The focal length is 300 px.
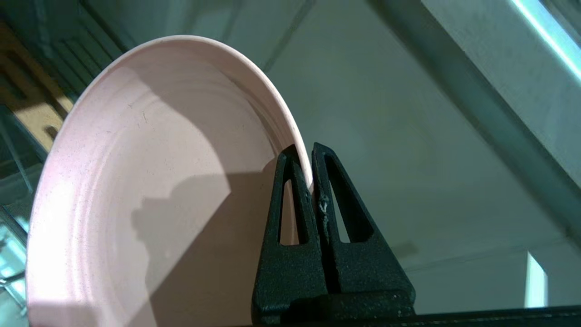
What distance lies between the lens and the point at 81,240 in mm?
189

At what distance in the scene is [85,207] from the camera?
19.2cm

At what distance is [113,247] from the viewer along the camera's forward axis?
0.190 metres

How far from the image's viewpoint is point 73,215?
0.189 meters

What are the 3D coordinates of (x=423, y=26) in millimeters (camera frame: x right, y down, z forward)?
(115, -120, 250)

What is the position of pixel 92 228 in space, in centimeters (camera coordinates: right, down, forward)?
(-12.9, 4.0, 19.1)

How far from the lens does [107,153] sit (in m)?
0.193

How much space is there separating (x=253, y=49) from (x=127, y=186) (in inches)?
10.02

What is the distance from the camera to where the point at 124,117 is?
188 mm

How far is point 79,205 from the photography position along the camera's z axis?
0.191 meters

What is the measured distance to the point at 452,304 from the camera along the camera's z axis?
0.363 m

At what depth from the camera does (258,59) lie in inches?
15.01

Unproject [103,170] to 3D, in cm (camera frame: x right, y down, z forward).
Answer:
(-12.3, 0.3, 19.4)
